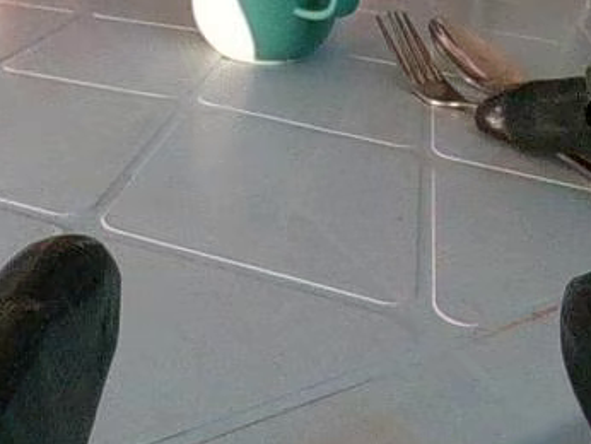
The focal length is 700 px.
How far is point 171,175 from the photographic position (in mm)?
259

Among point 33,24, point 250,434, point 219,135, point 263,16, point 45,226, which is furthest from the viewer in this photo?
point 33,24

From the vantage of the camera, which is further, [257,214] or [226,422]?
[257,214]

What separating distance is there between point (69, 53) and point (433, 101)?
0.19m

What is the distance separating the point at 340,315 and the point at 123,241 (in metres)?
0.07

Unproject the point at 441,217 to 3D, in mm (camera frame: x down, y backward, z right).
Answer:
(-1, -243, 51)

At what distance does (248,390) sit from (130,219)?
8.7cm

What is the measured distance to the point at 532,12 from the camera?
514 mm

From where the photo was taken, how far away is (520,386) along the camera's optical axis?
17.3 centimetres

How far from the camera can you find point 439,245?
0.747ft

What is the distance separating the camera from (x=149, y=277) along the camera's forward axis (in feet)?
0.67

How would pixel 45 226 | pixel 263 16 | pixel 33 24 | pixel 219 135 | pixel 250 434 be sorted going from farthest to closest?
pixel 33 24, pixel 263 16, pixel 219 135, pixel 45 226, pixel 250 434

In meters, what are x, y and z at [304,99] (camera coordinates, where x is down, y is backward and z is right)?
(-0.058, -0.331, 0.005)

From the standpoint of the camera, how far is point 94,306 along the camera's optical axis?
0.295 ft

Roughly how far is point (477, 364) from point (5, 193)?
166mm

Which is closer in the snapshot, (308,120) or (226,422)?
(226,422)

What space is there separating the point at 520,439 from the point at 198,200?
0.437ft

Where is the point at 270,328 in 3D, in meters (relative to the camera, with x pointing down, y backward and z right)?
(0.029, -0.187, -0.007)

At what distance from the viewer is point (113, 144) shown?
27.8cm

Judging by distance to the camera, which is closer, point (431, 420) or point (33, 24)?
point (431, 420)

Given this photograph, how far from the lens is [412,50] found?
378 mm

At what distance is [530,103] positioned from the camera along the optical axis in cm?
27.7

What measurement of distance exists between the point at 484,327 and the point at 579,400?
3.82 inches
